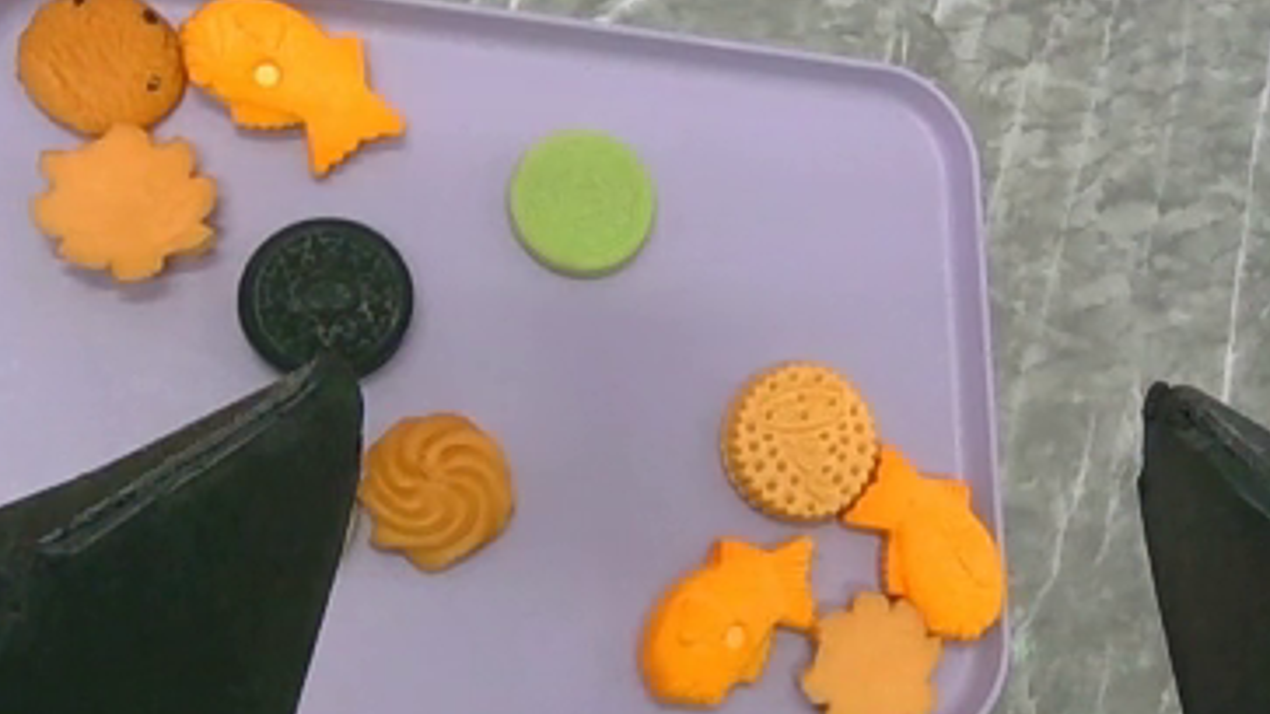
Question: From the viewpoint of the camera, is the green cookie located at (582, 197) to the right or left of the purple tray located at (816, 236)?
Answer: left

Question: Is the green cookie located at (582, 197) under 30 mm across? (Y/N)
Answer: N

